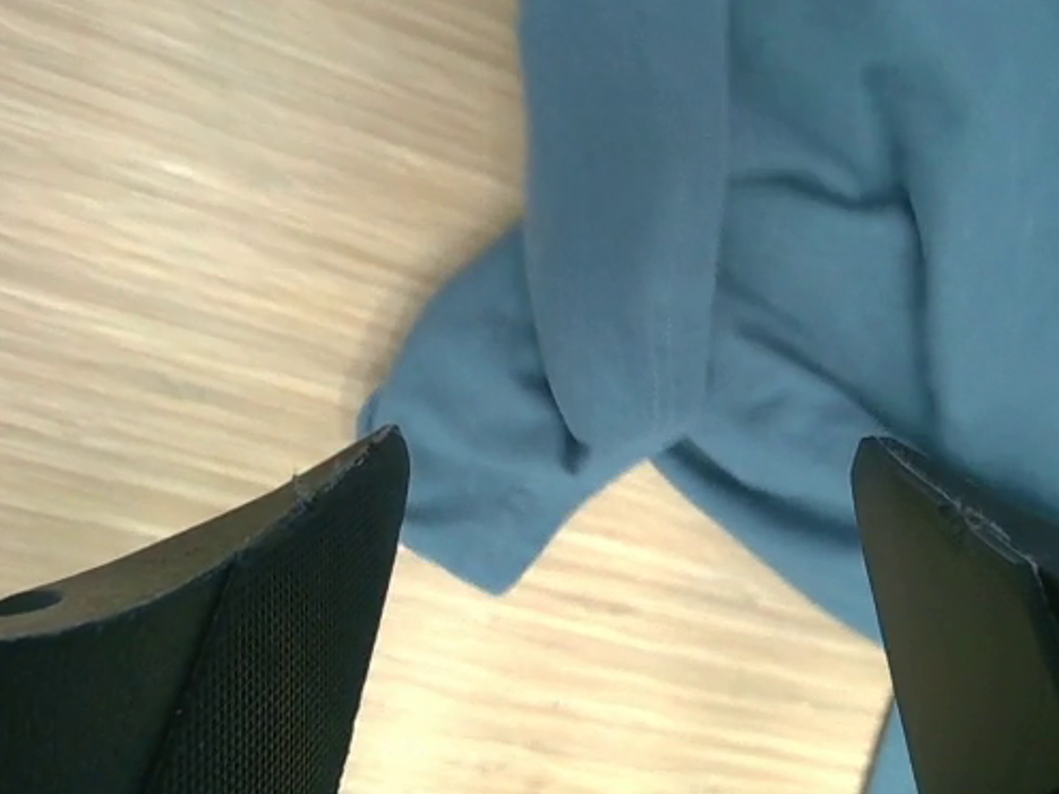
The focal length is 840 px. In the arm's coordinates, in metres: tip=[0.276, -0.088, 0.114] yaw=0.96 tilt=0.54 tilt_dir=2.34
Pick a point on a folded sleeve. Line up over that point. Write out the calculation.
Folded sleeve: pixel (611, 261)
Going straight down, the gripper lands at: (599, 299)
Gap right in the picture ≈ 0.004 m
Gap up in the picture ≈ 0.011 m
Picture right, in the arm's axes = (cos(yaw), sin(yaw)) = (cos(0.96), sin(0.96)) = (0.574, 0.819)
Picture up, in the arm's axes = (-sin(yaw), cos(yaw)) = (-0.819, 0.574)
Move = gap right × picture right + gap up × picture up = 0.004 × (0.574, 0.819) + 0.011 × (-0.819, 0.574) = (-0.007, 0.010) m
Target = tip + move = (0.276, -0.088) + (-0.007, 0.010) = (0.269, -0.078) m
Length of the move = √((-0.007)² + 0.010²) = 0.012 m
Already lined up (within 0.02 m)? 0.012 < 0.02, so yes
